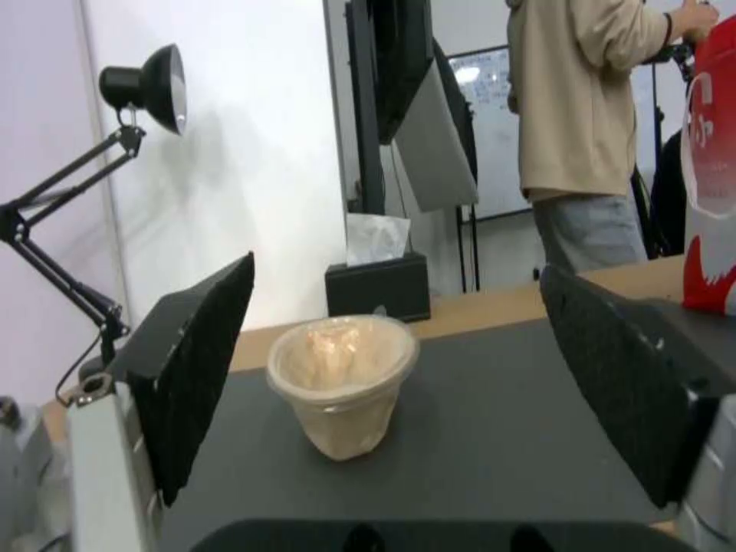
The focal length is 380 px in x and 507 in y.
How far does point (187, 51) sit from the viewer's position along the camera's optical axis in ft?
2.782

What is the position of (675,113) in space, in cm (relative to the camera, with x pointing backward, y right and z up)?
(-273.4, 228.9, 90.7)

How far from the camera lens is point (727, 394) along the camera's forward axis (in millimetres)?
69

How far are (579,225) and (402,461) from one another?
3.733ft

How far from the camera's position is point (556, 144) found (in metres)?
1.214

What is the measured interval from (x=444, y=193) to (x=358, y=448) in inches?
72.79

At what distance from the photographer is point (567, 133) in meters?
1.193

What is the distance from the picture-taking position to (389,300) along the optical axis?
72.3 cm

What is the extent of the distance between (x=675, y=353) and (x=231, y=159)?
90.6 centimetres

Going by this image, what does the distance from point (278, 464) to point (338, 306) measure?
370 millimetres

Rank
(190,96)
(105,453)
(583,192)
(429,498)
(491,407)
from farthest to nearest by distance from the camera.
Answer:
(583,192) > (190,96) > (491,407) > (429,498) > (105,453)

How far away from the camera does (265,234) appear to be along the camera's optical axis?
0.880 m

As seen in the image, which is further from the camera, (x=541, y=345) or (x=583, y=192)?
(x=583, y=192)

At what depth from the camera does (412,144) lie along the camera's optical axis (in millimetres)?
2131

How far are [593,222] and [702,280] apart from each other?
0.741 m

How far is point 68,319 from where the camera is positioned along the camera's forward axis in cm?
85.4

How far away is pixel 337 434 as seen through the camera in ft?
1.059

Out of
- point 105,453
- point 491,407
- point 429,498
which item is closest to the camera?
point 105,453

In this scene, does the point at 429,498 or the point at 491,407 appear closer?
the point at 429,498

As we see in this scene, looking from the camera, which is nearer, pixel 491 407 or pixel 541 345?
pixel 491 407

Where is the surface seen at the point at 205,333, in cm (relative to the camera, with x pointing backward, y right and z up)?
(-9.6, -4.3, -1.1)

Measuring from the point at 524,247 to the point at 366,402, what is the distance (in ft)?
9.670

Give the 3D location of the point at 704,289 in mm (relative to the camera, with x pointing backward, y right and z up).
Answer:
(-517, 475, -15)
